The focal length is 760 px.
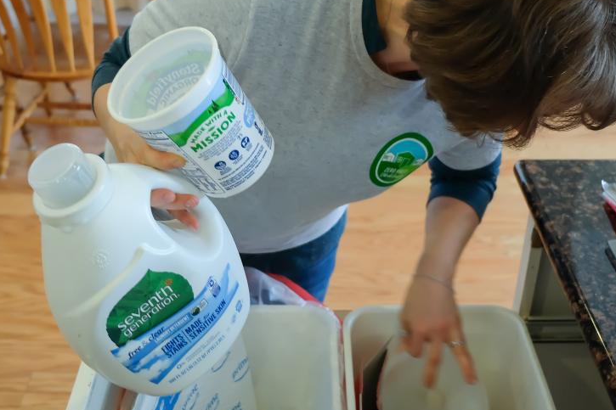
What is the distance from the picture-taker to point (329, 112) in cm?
81

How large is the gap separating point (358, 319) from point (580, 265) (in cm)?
25

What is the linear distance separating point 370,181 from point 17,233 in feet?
5.13

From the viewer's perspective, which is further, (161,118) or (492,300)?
(492,300)

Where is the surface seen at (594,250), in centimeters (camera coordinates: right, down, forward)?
(30, 5, 79)

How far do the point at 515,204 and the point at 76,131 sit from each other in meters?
1.51

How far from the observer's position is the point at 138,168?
0.59m

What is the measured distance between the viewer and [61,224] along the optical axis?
20.3 inches

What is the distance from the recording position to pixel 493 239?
7.11 ft

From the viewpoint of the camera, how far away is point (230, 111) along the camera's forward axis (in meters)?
0.59

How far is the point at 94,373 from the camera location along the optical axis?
685 mm

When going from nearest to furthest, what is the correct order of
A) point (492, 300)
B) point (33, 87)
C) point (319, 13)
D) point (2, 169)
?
point (319, 13) → point (492, 300) → point (2, 169) → point (33, 87)

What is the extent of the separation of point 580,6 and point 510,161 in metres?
1.96

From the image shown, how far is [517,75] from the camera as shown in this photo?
59 cm

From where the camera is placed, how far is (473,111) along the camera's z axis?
63 cm

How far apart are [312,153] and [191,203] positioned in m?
0.26

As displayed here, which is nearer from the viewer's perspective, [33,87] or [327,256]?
[327,256]

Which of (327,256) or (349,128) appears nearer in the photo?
(349,128)

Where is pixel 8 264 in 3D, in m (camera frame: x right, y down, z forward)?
(-0.81, 0.16, 2.07)

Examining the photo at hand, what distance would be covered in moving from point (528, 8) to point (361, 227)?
5.48 ft

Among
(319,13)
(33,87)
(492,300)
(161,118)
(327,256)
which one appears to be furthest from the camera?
(33,87)

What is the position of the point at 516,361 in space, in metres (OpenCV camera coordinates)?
(0.23, 0.18, 0.85)

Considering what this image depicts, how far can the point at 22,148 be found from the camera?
8.40 feet
